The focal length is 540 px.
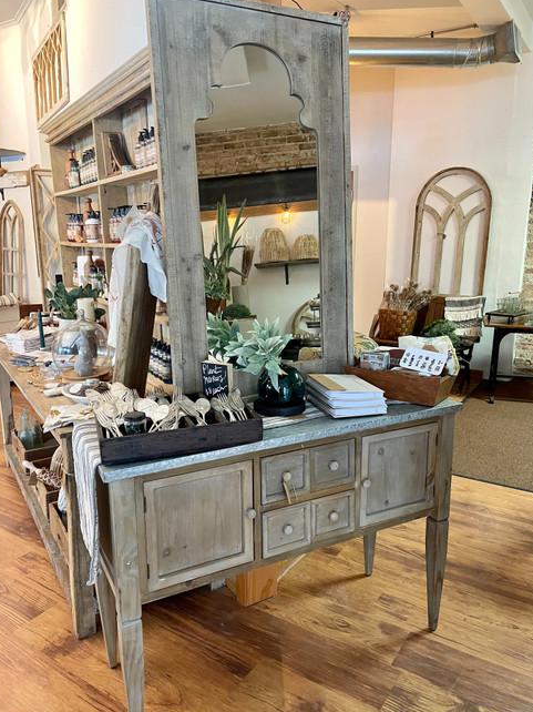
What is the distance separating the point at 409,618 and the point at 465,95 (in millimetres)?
5276

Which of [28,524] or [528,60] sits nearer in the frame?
[28,524]

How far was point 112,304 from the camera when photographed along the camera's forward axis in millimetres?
2064

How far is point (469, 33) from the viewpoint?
559 centimetres

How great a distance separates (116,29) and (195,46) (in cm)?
118

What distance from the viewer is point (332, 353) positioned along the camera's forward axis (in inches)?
80.1

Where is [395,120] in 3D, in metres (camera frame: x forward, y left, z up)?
(6.07, -1.45, 2.66)

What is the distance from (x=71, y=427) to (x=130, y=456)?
1.67 feet

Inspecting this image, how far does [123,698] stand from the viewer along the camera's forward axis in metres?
1.73

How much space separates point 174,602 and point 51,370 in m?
1.15

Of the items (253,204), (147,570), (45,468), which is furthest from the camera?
(45,468)

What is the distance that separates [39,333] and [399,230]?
14.9 ft

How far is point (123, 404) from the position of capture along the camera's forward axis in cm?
159

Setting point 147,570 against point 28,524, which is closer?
point 147,570

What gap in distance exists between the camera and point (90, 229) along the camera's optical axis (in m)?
3.38

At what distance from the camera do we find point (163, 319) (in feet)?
7.58

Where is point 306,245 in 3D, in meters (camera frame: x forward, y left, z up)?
(1.95, -0.14, 0.40)

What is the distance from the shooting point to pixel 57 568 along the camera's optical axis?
2.26 m

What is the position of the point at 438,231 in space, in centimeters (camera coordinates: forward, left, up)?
(587, -188, 136)

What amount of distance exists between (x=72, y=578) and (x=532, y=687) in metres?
1.63

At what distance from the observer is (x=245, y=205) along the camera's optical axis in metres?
1.87

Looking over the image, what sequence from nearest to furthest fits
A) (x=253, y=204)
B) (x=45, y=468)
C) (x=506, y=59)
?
(x=253, y=204) → (x=45, y=468) → (x=506, y=59)

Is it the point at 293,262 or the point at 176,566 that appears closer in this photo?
the point at 176,566
